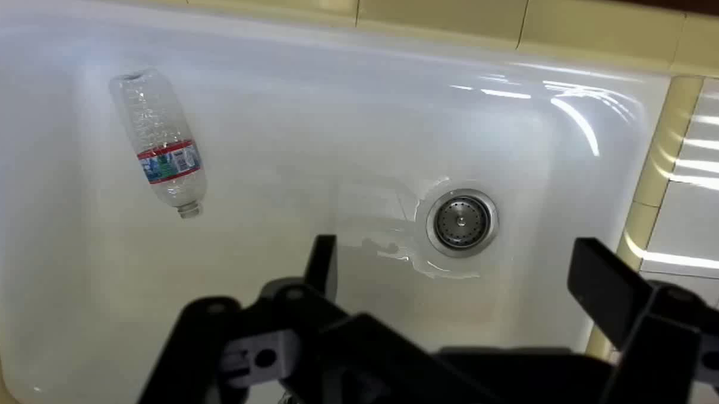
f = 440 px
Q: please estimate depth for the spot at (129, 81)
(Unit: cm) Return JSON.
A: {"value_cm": 59.9}
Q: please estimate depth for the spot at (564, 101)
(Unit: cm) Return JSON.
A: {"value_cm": 55.8}
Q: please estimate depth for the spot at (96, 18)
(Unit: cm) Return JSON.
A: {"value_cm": 49.2}
